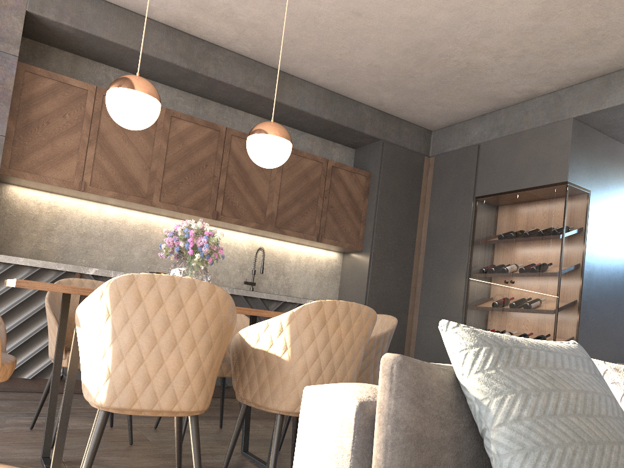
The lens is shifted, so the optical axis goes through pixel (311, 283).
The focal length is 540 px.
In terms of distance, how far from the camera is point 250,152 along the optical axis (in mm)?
2756

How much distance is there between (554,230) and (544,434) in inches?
157

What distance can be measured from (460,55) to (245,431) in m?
3.45

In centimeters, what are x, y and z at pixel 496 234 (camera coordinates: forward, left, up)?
(517, -178, 46)

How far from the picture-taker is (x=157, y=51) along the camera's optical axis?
444cm

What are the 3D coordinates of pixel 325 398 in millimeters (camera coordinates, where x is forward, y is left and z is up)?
(1328, -32, -283)

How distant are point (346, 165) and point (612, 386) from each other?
4292mm

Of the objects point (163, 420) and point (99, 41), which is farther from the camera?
point (99, 41)

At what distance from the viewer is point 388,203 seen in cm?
574

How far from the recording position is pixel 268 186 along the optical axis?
203 inches

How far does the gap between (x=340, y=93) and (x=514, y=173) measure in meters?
1.88

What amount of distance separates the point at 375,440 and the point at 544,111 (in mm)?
4624

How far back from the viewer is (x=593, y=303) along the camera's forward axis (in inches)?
190

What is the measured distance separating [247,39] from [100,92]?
1294mm

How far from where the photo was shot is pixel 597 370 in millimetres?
1386

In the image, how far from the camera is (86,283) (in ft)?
10.1

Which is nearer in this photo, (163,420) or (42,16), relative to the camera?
(163,420)

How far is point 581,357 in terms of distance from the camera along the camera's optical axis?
138cm

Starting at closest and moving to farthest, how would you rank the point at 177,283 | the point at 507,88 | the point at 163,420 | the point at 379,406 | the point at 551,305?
the point at 379,406, the point at 177,283, the point at 163,420, the point at 551,305, the point at 507,88

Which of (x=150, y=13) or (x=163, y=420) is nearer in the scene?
(x=163, y=420)

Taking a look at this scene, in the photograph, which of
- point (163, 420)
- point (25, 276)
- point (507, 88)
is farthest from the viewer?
point (507, 88)

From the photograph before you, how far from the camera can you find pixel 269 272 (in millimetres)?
5552

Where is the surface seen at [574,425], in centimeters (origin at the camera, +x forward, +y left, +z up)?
(114, -55, -30)
